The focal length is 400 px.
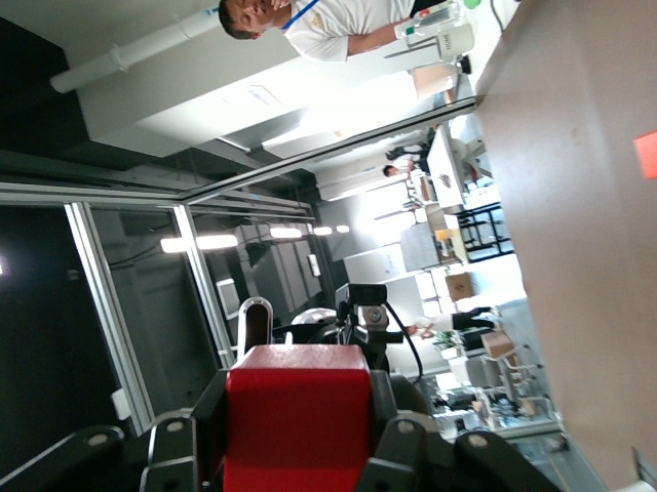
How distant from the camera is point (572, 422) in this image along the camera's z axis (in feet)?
4.009

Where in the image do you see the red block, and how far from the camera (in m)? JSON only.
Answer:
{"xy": [298, 420], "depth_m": 0.135}

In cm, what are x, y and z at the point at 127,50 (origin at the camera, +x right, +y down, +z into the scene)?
(-141.8, -137.7, 274.5)

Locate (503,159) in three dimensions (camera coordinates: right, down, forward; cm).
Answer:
(52.0, -26.7, 119.3)

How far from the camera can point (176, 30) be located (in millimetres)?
2660

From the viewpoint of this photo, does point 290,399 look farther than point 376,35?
No

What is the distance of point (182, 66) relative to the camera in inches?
112.27

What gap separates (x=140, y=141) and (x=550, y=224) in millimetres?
3387

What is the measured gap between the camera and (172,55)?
285.1 centimetres

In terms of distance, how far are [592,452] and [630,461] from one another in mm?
290

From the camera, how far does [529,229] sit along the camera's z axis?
44.18 inches

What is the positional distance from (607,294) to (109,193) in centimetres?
125.7

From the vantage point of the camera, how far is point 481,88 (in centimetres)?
121.2

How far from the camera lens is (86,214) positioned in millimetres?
1074

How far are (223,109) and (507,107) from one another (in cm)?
265.9

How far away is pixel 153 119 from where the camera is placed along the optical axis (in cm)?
304.3

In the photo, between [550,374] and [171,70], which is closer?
[550,374]

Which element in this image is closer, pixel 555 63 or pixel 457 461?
pixel 457 461
